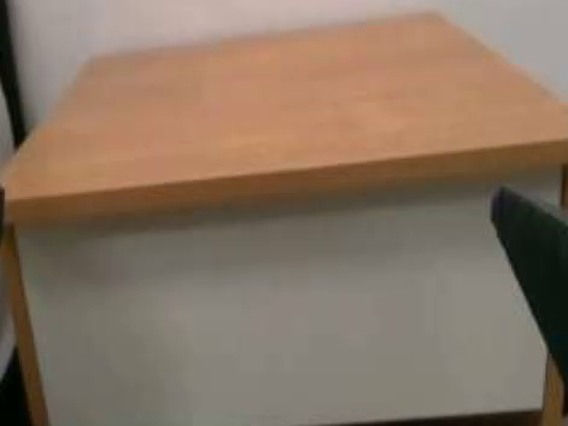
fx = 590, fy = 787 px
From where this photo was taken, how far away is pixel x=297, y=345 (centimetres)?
41.7 centimetres or so.

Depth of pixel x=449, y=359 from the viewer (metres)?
Its depth is about 0.430 metres.

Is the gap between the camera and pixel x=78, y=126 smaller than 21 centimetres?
No.

